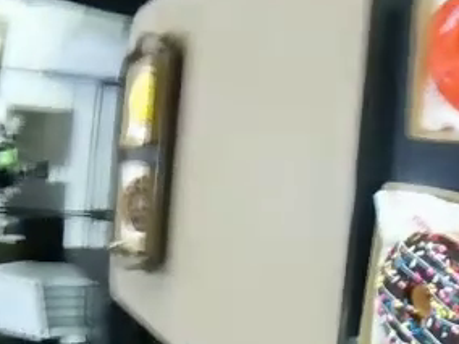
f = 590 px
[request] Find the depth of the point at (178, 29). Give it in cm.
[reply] 94.9 cm
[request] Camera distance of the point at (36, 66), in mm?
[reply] 4278 mm
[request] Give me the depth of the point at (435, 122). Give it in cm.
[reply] 38.2 cm
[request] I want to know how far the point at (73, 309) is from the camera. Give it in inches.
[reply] 81.5 in
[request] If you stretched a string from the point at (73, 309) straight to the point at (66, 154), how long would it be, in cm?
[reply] 255.3 cm
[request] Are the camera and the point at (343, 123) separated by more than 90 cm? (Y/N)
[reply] N
